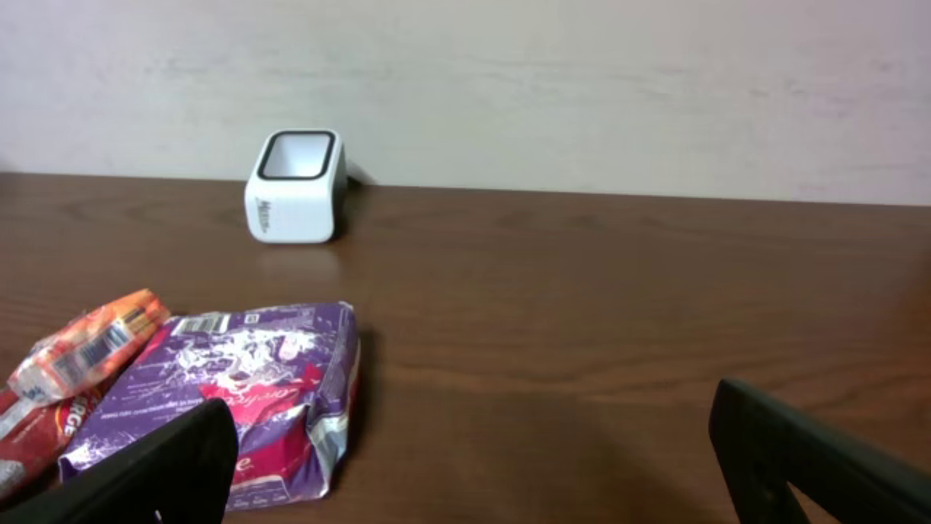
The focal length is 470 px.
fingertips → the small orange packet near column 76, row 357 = 27.3cm.
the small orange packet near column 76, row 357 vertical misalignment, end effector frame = Down 8.7cm.
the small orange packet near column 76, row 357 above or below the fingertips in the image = Above.
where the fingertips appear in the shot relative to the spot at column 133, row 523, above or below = Above.
